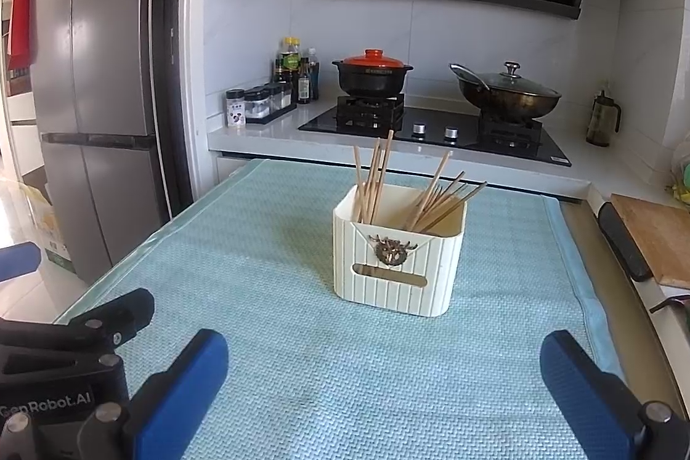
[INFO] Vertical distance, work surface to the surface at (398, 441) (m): 0.000
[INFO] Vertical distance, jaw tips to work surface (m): 0.253
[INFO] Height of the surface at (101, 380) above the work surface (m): 0.254
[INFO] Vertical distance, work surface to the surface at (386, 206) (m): 0.092
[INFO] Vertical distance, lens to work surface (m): 0.346
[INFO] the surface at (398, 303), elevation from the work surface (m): 0.015
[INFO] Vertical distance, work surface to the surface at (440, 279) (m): 0.063
